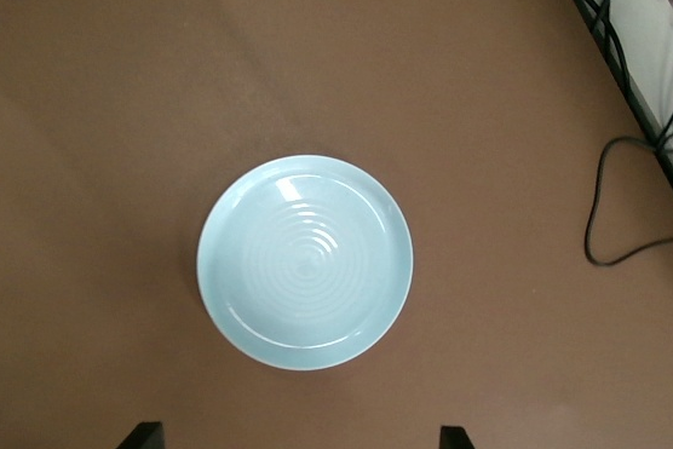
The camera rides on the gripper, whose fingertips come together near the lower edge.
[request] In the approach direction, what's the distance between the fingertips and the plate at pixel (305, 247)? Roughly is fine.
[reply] 25 cm
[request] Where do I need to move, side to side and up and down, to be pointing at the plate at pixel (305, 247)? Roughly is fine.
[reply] 1 cm left, 5 cm up
